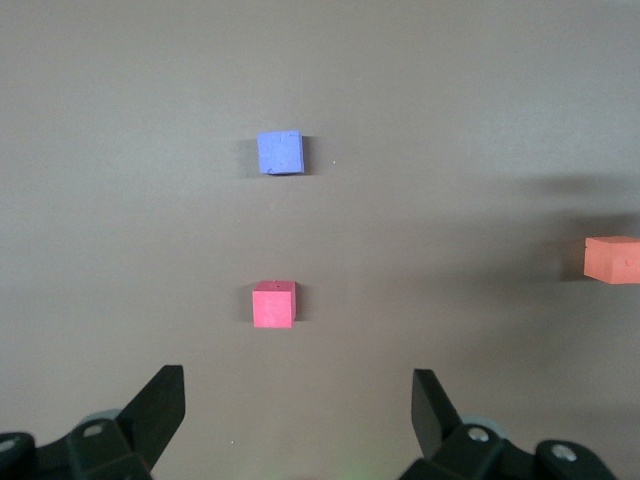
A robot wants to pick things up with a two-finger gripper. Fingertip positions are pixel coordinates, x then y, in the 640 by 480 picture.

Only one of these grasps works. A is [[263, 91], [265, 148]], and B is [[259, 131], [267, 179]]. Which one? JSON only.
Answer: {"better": "B", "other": "finger_hits_object"}

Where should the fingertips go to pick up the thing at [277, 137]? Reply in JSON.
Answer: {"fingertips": [[256, 156], [310, 152]]}

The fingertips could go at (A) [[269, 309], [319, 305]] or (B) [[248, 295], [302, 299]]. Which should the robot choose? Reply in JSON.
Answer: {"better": "B", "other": "finger_hits_object"}

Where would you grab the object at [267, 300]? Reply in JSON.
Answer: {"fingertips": [[250, 303], [300, 303]]}

